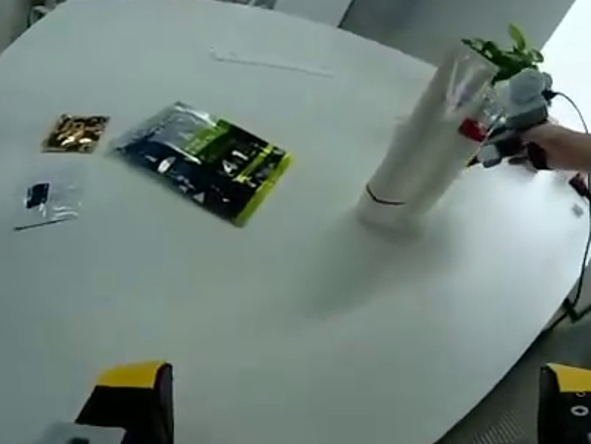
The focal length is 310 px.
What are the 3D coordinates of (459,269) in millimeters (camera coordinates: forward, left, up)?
(297, -173, -51)

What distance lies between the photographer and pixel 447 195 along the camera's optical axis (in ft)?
1.31

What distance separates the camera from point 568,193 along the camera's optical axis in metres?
0.81

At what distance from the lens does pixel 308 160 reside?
0.34 m

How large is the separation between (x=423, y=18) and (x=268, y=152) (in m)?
3.11

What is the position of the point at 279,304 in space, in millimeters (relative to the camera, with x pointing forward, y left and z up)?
(210, 12, -56)

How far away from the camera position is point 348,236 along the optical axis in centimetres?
27.8

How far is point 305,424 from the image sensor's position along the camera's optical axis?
0.514 ft

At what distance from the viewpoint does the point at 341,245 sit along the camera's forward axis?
0.877ft

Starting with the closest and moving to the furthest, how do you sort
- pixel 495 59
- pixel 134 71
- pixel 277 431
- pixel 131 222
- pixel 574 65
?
pixel 277 431 < pixel 131 222 < pixel 134 71 < pixel 495 59 < pixel 574 65

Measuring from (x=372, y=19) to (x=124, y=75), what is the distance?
3.50 meters

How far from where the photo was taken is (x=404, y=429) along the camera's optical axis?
0.541 feet

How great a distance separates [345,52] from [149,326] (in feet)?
2.78

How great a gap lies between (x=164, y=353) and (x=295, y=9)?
3095 millimetres

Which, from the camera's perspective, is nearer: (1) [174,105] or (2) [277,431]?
(2) [277,431]

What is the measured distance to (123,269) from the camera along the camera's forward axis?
7.41 inches

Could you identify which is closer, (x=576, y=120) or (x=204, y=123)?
(x=204, y=123)

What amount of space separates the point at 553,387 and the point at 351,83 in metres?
0.62

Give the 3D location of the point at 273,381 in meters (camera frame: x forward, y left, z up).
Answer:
(0.171, 0.017, -0.095)

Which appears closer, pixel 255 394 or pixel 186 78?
pixel 255 394

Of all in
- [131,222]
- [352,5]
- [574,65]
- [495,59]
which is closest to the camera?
[131,222]

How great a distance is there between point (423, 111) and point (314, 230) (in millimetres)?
134

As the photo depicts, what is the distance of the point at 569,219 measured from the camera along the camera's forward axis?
0.62 metres
